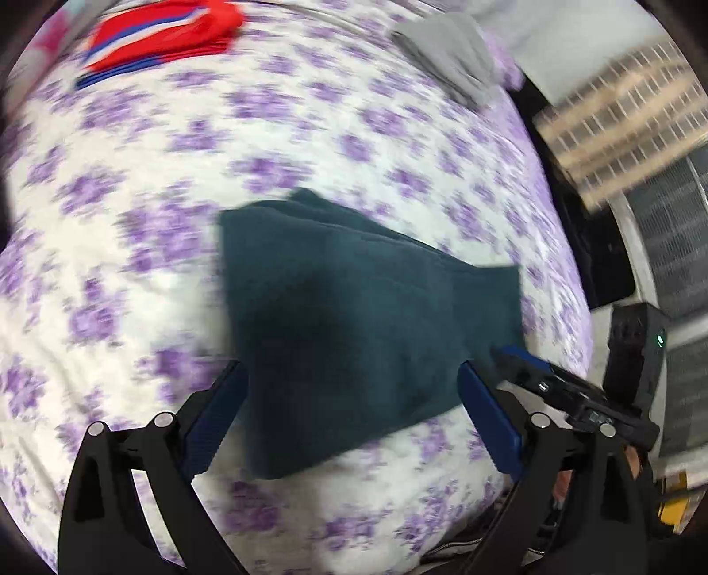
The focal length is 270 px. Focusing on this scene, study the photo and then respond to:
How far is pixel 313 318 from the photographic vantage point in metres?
0.17

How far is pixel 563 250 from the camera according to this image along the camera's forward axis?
478 millimetres

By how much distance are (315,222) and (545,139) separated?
0.67 metres

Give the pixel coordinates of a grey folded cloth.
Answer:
[447,48]

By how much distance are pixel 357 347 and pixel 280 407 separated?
64 millimetres

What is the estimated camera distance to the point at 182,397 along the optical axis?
0.13m

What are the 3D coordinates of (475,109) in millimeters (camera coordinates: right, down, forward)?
(284, -413, 474)

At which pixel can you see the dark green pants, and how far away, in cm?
[354,309], 18.4 cm

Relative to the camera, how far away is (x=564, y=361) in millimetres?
358

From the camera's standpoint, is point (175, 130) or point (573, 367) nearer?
point (175, 130)

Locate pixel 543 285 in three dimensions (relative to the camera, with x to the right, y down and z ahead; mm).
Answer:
(325, -9, 379)

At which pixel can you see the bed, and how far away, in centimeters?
(146, 283), 13.6 centimeters

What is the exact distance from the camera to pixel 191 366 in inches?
5.42

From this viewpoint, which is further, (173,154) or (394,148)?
(394,148)

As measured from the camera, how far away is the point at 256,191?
186mm

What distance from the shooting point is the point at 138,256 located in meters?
0.14

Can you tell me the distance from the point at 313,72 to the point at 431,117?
0.20 m

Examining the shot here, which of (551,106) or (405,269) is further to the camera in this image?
(551,106)

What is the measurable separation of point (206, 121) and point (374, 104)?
0.701 feet

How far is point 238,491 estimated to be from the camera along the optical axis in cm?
12.2
